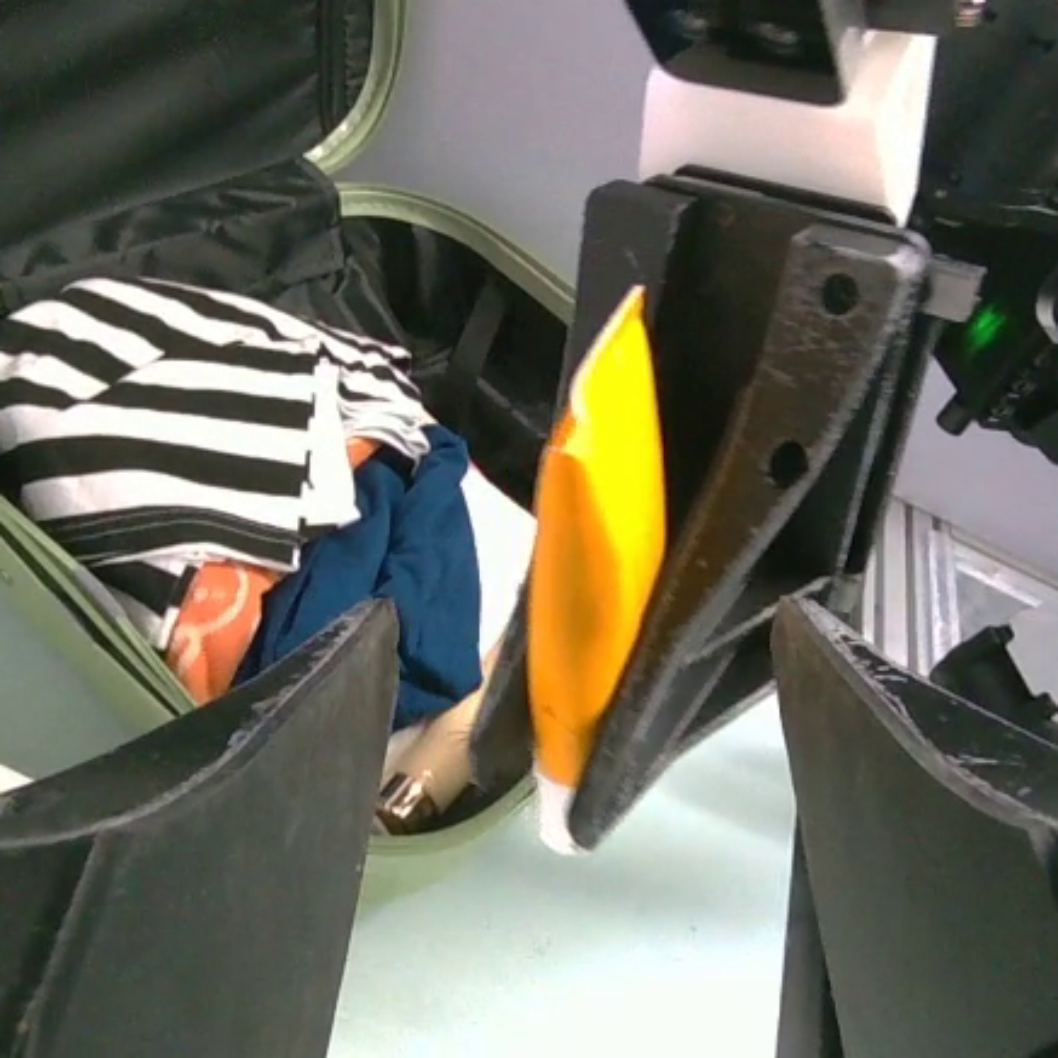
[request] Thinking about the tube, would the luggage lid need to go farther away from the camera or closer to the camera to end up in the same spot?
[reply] Closer.
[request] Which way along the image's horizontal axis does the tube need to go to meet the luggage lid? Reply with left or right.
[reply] Left.
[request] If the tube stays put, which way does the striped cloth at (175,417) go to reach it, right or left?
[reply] Right.
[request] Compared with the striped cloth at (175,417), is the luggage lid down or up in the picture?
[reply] Up.
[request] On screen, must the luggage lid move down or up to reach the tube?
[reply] Down.
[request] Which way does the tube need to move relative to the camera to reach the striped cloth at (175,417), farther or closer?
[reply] Farther.
